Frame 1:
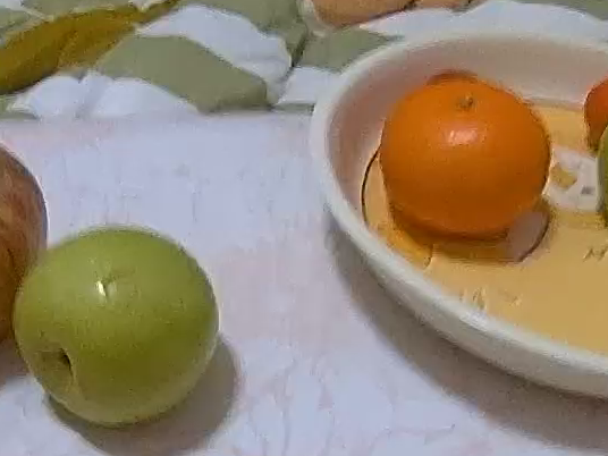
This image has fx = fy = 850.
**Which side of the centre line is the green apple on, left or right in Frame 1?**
left

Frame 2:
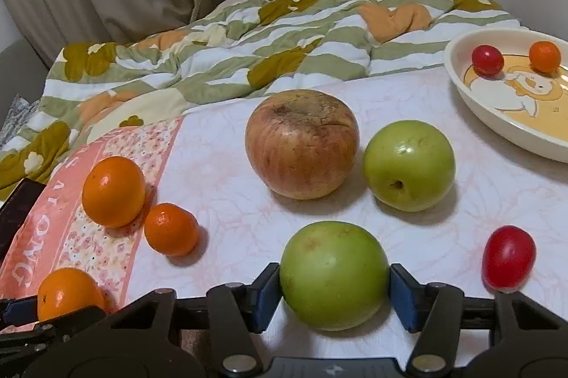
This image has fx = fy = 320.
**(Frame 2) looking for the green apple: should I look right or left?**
right

